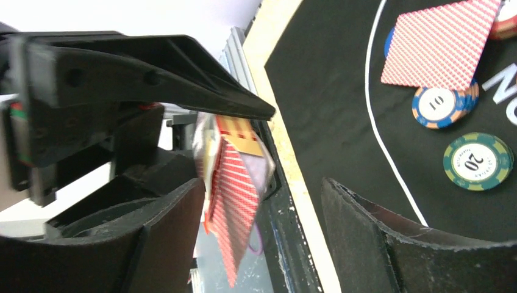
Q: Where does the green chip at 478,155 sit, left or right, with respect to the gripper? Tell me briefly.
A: Right, judging by the image.
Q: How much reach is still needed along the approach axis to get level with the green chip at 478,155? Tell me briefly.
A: Roughly 41 millimetres.
